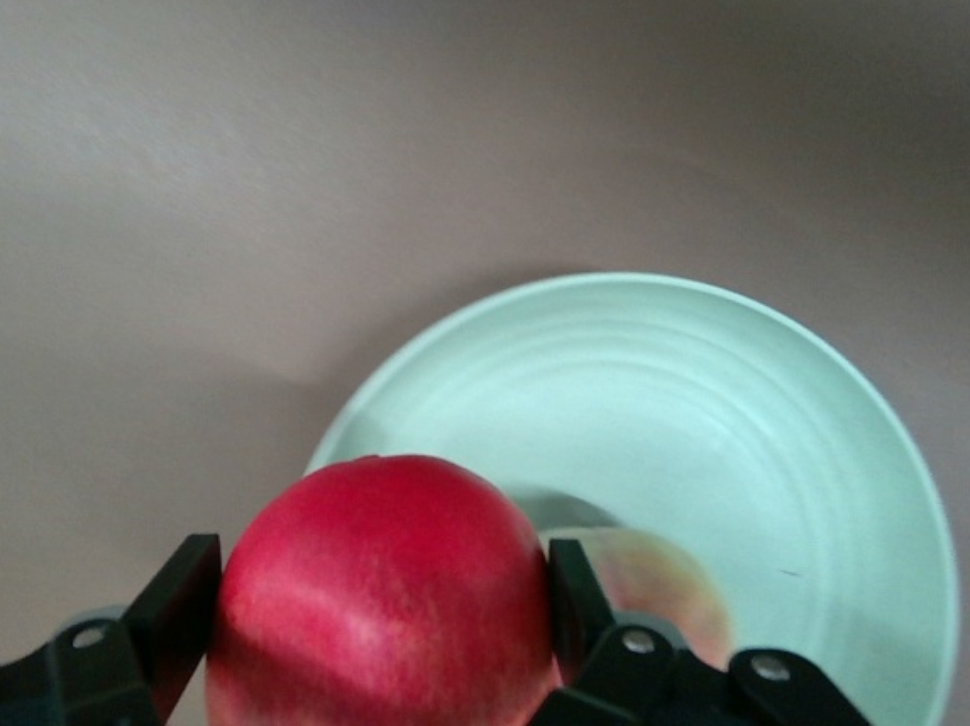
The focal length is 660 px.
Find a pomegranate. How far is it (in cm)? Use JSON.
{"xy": [385, 591], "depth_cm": 11.9}
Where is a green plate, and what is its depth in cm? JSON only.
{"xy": [655, 400], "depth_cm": 23.5}
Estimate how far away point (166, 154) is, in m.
0.24
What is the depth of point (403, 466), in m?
0.14
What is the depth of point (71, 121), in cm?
23.9
